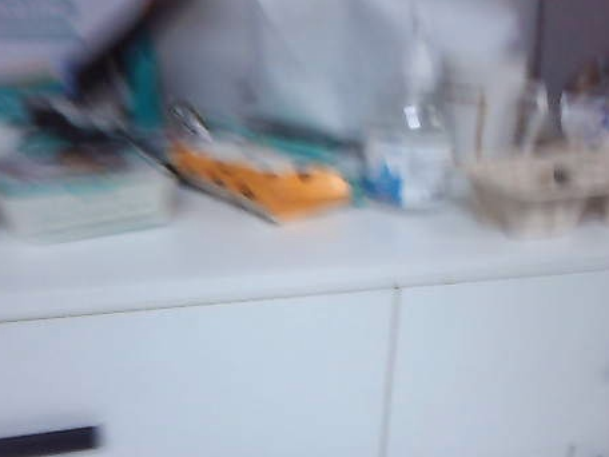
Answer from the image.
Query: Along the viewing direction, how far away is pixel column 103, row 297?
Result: Approx. 15.6 in.
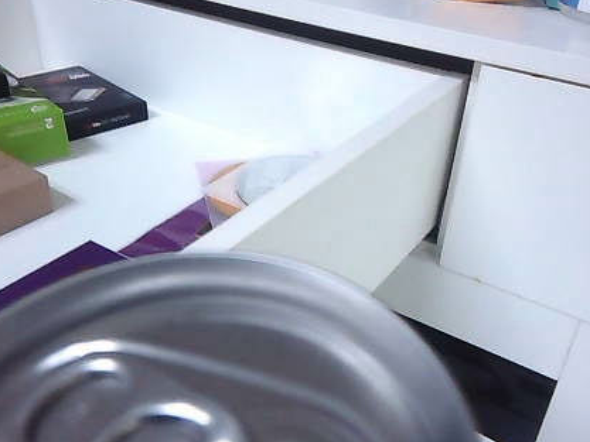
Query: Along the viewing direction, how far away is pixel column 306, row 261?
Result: Approx. 15.2 in.
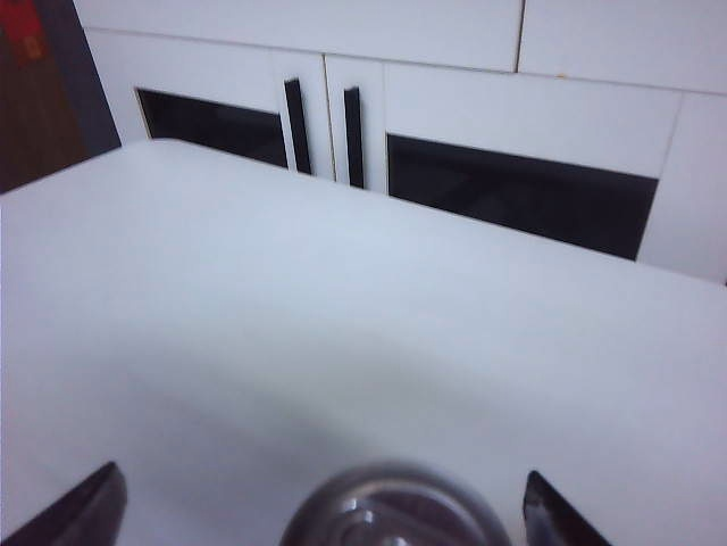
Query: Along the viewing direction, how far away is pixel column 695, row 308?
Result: Approx. 14.2 in.
